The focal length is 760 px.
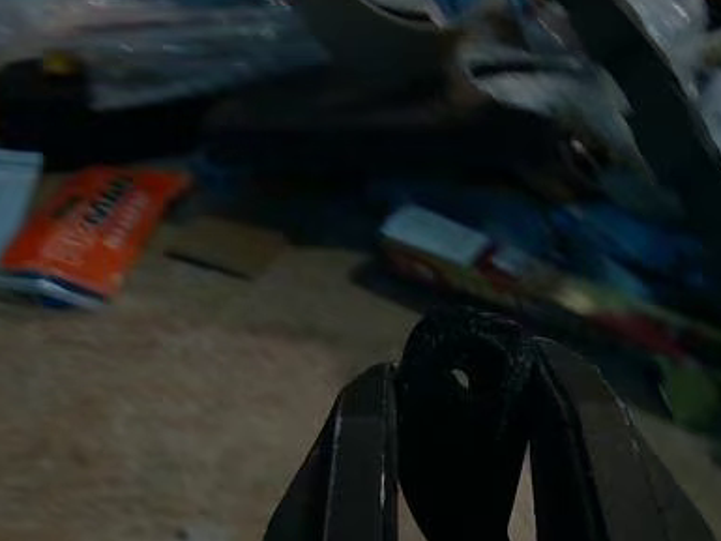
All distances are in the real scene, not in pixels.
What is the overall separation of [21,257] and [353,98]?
136 millimetres

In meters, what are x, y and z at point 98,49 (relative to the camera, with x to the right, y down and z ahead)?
(-0.116, -0.098, 0.344)

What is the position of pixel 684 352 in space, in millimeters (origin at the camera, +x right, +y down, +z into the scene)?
(108, 27, 248)

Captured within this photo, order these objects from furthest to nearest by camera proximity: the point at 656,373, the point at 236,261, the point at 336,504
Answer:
1. the point at 236,261
2. the point at 656,373
3. the point at 336,504

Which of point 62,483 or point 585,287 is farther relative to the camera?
point 585,287

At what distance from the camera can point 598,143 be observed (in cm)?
27.8

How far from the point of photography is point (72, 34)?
1.184ft

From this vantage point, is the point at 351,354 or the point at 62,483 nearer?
the point at 62,483

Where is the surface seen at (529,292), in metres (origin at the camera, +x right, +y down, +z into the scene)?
(0.058, 0.008, 0.261)

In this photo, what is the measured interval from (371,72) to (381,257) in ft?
0.253

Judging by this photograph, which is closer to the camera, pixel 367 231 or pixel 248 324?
pixel 248 324

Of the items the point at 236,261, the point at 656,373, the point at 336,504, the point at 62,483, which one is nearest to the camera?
the point at 336,504

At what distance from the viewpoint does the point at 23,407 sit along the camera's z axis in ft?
0.762

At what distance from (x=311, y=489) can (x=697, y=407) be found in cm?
20.6

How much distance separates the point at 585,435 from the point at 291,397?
17.0 centimetres

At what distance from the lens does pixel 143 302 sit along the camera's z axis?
0.914 feet

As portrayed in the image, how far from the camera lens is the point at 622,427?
8.3 centimetres

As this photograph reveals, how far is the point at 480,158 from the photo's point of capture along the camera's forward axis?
11.13 inches

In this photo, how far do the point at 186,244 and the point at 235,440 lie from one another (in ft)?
0.345

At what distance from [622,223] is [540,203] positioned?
0.105 ft

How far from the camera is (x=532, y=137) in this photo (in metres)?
0.275

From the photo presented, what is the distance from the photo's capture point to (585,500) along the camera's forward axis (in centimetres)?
7.4

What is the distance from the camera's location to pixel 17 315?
10.55 inches
